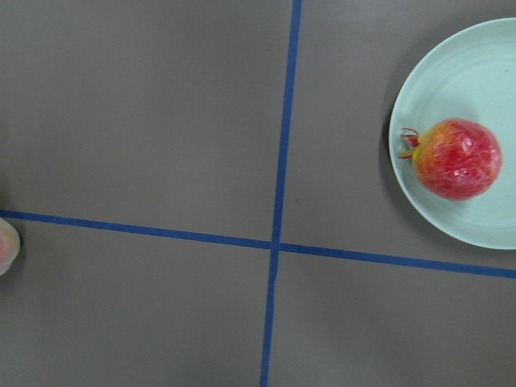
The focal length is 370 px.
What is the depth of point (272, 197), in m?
0.436
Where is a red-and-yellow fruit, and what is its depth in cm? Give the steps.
Position in the image: (455, 157)
Endpoints: (442, 120), (460, 199)
Span in the image = √((460 - 442)² + (199 - 120)²) = 81 px
Actual span ≈ 7.6 cm
Distance from the camera = focal length · actual span / span in the image = 370 · 7.6 / 81 = 34.7 cm
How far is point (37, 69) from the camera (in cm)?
46.1
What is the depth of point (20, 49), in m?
0.462
